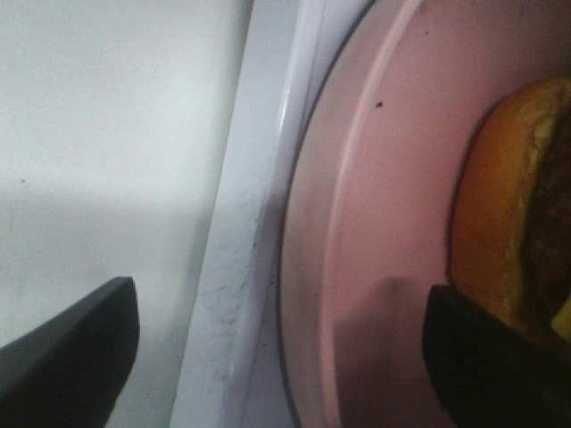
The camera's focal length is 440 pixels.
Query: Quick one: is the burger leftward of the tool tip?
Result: No
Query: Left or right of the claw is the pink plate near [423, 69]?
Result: right
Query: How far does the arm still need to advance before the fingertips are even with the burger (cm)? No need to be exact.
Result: 2
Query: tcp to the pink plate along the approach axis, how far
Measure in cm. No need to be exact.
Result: 4
